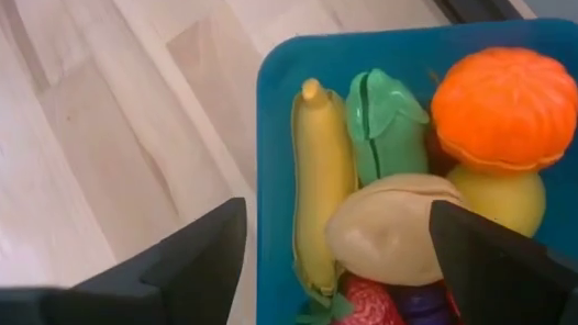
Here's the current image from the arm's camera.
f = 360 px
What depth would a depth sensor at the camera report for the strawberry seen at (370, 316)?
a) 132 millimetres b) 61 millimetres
a)
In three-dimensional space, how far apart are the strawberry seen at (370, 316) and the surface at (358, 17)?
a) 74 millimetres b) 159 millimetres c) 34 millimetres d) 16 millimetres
b)
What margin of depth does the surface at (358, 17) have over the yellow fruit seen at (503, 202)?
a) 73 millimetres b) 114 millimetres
a)
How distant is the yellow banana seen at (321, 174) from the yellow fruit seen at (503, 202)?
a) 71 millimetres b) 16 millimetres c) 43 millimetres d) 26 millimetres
a)
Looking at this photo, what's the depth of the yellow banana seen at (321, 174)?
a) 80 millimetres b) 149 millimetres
b)
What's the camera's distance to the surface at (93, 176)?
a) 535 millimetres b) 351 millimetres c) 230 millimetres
c)
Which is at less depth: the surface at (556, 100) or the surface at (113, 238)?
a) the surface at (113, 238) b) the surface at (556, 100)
b)
